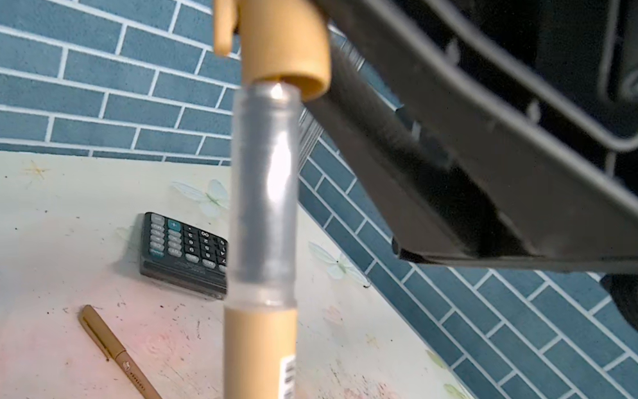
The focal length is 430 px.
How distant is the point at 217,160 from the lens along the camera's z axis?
2.543 ft

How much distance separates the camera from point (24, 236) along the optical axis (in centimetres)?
40.5

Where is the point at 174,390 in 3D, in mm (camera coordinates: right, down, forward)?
(-136, 166, 366)

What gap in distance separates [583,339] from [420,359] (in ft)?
0.726

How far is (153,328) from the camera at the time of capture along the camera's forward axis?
40.9cm

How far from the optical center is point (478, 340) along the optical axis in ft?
2.402

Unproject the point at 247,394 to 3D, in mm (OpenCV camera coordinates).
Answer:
(-11, 27, 59)

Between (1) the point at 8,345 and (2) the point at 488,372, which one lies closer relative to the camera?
(1) the point at 8,345

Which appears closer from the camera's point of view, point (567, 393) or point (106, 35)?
point (106, 35)

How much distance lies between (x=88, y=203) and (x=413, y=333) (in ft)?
1.693

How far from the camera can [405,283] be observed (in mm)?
802

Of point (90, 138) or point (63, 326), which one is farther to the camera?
point (90, 138)

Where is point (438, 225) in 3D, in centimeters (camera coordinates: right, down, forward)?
(2.5, 0.7, 10.1)

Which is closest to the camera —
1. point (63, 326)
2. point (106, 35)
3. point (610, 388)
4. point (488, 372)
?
point (63, 326)

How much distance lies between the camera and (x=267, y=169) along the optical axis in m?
0.062

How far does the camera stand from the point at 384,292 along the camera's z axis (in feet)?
2.704

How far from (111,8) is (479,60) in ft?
1.744

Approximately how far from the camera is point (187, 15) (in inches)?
22.78

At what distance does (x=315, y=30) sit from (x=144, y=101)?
1.960 feet

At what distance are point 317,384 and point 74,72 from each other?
45.1 cm

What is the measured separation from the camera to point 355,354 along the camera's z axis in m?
0.568

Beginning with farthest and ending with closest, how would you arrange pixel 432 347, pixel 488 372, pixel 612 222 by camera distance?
pixel 432 347 → pixel 488 372 → pixel 612 222
